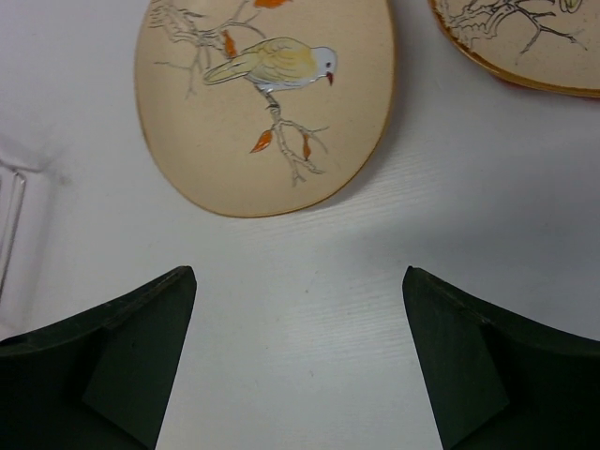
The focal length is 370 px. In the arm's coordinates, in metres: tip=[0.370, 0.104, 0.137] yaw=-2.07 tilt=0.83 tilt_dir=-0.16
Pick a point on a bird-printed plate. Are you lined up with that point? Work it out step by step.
Bird-printed plate: pixel (262, 103)
Going straight down, the gripper lands at: (360, 238)
Offset right in the picture ≈ -0.064 m
Offset up in the picture ≈ 0.096 m
Picture right, in the arm's axes = (cos(yaw), sin(yaw)) = (cos(-2.07), sin(-2.07)) = (-0.479, -0.878)
Picture up, in the arm's axes = (-sin(yaw), cos(yaw)) = (0.878, -0.479)
Move = offset right × picture right + offset up × picture up = -0.064 × (-0.479, -0.878) + 0.096 × (0.878, -0.479) = (0.115, 0.010) m
New position = tip + move = (0.370, 0.104) + (0.115, 0.010) = (0.485, 0.114) m
Length of the move = √(0.115² + 0.010²) = 0.115 m
Lined up (within 0.02 m)? 0.115 ≥ 0.02, so no
